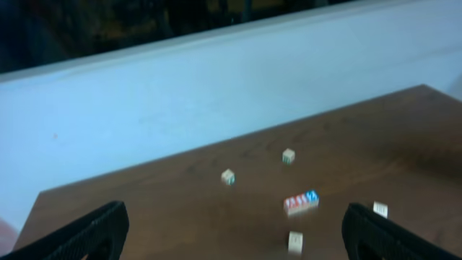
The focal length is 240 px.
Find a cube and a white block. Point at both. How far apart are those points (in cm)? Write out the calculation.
Cube: at (304, 201), depth ~ 62.5 cm
White block: at (380, 206), depth ~ 58.6 cm
Difference across the image ~ 18.2 cm
Depth difference = 62.5 - 58.6 = 3.9 cm
Straight-line distance = sqrt(difference across the image**2 + depth difference**2) = sqrt(18.2**2 + 3.9**2) = 18.6 cm
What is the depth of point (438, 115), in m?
0.858
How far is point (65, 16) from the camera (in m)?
0.664
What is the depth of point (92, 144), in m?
0.806
